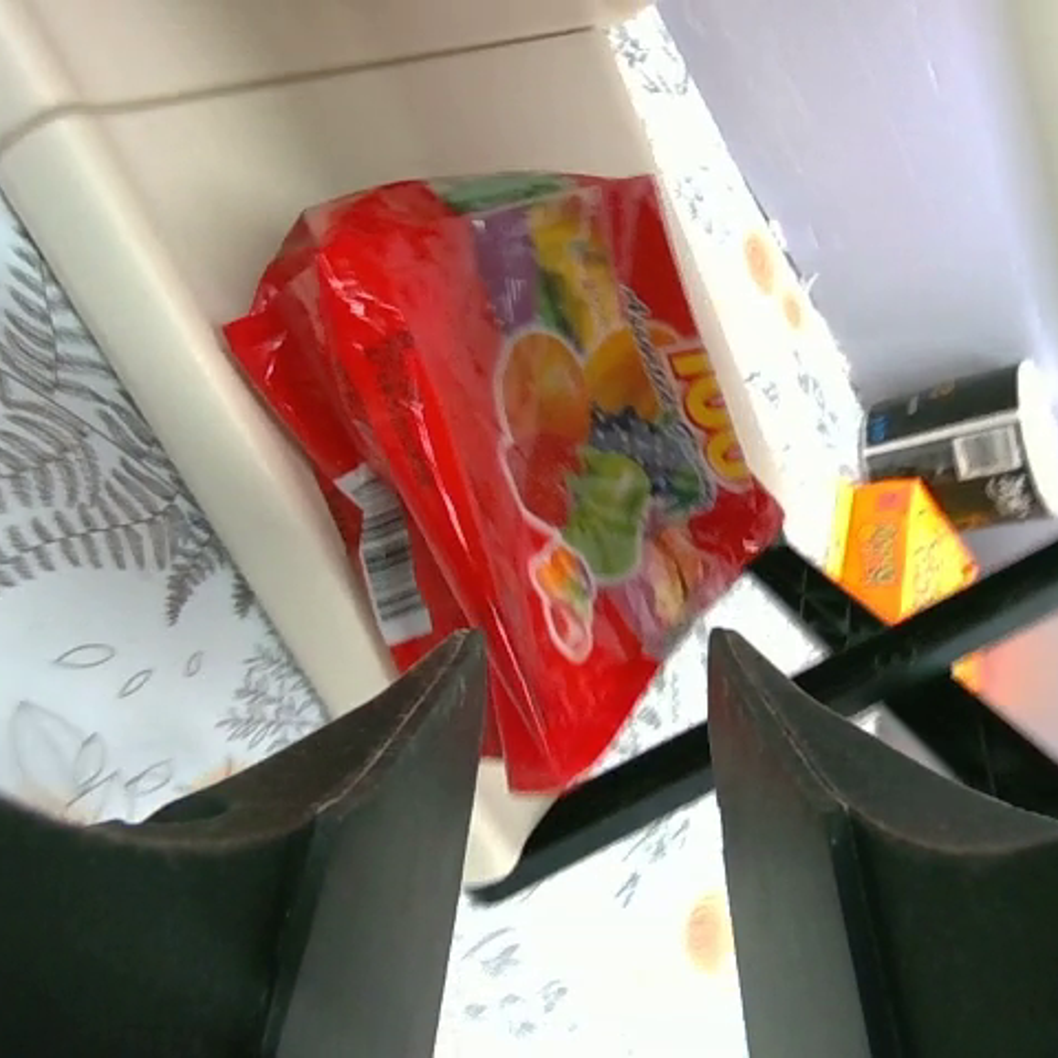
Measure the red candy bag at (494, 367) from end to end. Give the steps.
True size ≈ 13.8 cm
Edge pixels: (399, 183), (653, 672)
Size in pixels = √((653 − 399)² + (672 − 183)²) = 551 px
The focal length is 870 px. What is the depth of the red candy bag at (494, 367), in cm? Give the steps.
Depth = focal length × true size ÷ size in pixels = 870 × 13.8 ÷ 551 = 21.8 cm
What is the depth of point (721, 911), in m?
0.395
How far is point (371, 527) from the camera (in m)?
0.216
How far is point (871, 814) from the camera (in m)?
0.072
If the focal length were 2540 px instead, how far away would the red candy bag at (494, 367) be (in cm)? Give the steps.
Depth = focal length × true size ÷ size in pixels = 2540 × 13.8 ÷ 551 = 63.6 cm
